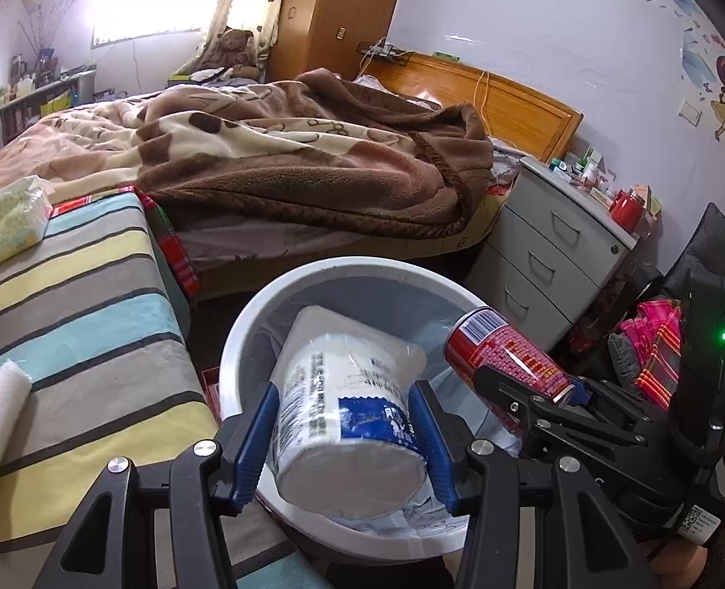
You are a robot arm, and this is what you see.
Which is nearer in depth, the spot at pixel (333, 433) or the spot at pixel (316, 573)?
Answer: The spot at pixel (333, 433)
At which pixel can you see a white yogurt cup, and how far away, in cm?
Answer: (350, 418), 8.3 cm
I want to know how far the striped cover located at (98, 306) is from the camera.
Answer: 17.4 cm
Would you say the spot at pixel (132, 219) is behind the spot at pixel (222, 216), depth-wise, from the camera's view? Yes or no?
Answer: No
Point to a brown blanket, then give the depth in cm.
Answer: (300, 155), 59.9 cm
